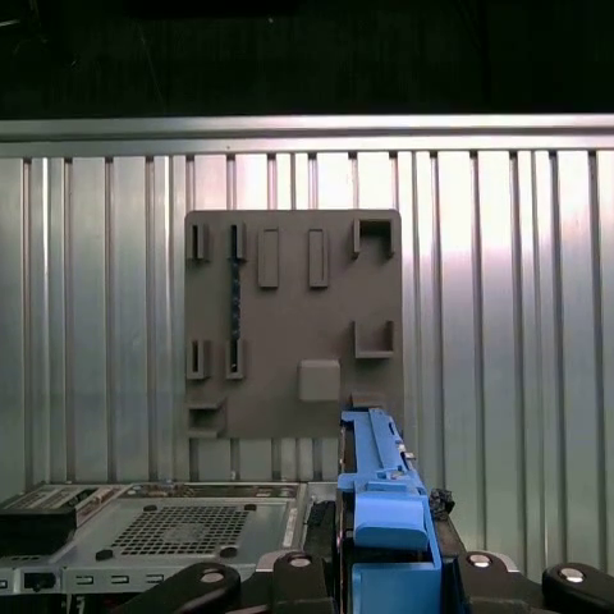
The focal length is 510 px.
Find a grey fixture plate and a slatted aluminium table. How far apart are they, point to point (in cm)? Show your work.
Grey fixture plate: at (291, 321), depth ≈ 47.8 cm
Slatted aluminium table: at (578, 321), depth ≈ 49.5 cm
Gap across the image ≈ 28.0 cm
Depth gap = 49.5 - 47.8 = 1.7 cm
Straight-line distance = √(gap across the image² + depth gap²) = √(28.0² + 1.7²) = 28.1 cm
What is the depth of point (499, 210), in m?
0.497
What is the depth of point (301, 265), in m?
0.478
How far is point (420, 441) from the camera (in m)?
0.490
